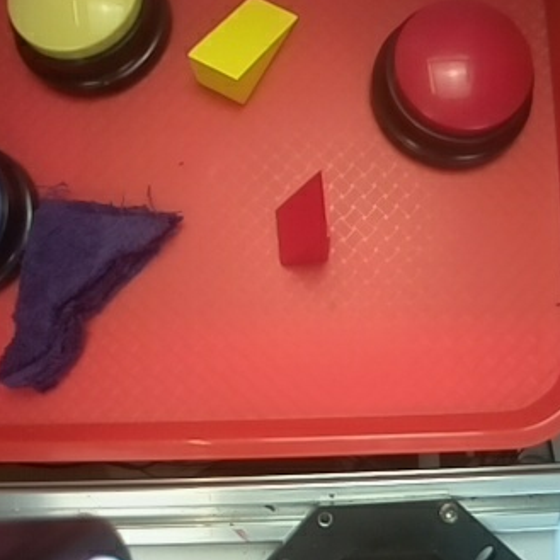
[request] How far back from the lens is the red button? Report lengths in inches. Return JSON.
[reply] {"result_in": 10.0}
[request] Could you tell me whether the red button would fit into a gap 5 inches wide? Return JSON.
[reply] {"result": true}
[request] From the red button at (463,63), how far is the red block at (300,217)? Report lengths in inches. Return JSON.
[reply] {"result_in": 4.1}
